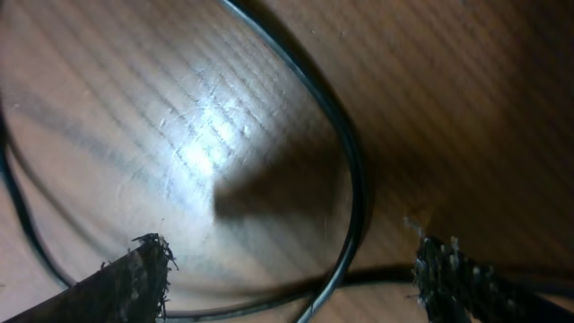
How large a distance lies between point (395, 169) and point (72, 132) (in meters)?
0.127

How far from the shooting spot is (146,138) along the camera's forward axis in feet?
0.368

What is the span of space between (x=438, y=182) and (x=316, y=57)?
57 millimetres

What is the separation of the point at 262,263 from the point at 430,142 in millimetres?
78

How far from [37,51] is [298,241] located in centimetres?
12.3

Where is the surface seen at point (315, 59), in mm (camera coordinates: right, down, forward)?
(10, -32, 92)

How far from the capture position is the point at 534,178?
90 mm

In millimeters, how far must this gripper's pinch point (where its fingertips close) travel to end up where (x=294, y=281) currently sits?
28

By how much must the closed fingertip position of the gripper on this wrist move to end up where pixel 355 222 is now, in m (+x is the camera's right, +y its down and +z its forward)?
(0.026, -0.012, 0.011)

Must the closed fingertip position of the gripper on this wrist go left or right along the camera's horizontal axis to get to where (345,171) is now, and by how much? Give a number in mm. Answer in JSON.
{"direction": "right", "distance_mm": 21}

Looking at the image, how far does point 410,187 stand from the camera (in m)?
0.098

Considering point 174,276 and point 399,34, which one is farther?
point 174,276

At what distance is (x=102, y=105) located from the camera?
0.111 meters

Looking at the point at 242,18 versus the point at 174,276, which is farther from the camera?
the point at 174,276

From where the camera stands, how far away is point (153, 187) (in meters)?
0.118

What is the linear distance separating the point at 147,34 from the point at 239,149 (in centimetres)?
5.1

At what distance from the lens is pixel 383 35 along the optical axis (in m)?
0.086

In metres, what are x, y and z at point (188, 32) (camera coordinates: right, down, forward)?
(-0.032, -0.043, 0.097)

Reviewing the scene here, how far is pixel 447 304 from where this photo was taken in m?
0.082

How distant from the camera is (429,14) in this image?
83 millimetres

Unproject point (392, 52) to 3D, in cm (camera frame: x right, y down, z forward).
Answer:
(3.3, -3.2, 8.7)

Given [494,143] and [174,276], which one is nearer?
[494,143]

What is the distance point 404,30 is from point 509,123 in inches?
1.66

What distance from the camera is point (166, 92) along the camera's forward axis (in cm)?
10.5

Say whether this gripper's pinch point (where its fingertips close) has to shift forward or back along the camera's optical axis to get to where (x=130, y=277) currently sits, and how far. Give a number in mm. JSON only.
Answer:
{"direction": "back", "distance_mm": 20}
